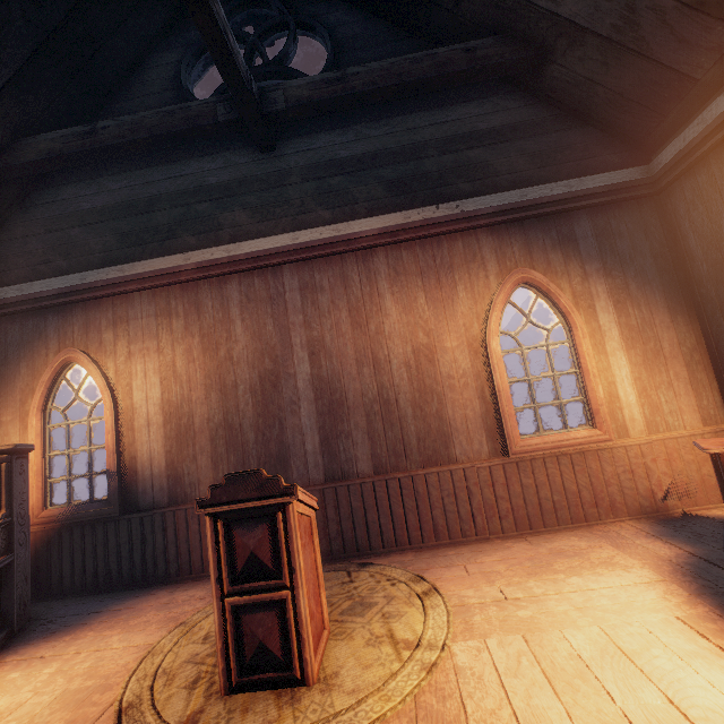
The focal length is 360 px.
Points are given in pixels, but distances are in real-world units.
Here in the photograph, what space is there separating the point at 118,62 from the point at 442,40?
4.72 metres

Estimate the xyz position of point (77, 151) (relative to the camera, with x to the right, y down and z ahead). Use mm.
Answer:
(-3755, -2784, 4777)

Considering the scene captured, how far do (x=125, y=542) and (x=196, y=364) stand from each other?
2338mm

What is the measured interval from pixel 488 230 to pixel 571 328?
1.62 meters

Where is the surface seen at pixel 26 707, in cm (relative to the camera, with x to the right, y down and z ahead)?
(-227, 234, 246)

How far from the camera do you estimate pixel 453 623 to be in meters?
2.64

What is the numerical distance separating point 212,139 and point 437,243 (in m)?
3.64

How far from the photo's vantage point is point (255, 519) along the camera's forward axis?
2.39 meters

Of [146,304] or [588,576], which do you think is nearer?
[588,576]

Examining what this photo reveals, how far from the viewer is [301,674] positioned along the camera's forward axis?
224 centimetres

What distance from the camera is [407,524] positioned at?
13.9 ft

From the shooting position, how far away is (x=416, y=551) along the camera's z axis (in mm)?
4105

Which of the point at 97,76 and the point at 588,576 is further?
the point at 97,76

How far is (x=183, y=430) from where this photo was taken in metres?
4.66

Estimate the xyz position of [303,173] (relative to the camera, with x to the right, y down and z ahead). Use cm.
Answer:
(-82, -265, 509)

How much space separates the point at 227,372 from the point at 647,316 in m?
5.26

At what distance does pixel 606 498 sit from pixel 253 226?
219 inches

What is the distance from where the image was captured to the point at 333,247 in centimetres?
479

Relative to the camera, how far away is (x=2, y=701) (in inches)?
101

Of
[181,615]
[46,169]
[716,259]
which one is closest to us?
[181,615]

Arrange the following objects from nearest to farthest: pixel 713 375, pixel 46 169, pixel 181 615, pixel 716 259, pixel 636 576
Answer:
1. pixel 636 576
2. pixel 181 615
3. pixel 716 259
4. pixel 713 375
5. pixel 46 169

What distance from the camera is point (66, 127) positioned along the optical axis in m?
5.28

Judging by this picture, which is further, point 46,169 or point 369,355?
point 46,169
